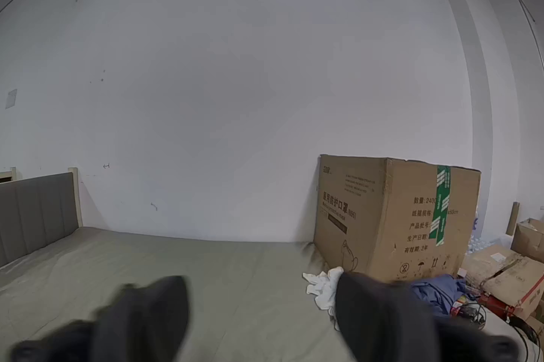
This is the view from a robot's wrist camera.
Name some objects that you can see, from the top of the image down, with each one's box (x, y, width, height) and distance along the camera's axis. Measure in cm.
large brown cardboard box: [314, 155, 166, 127], 55.3 cm
white cloth: [303, 267, 41, 64], 69.3 cm

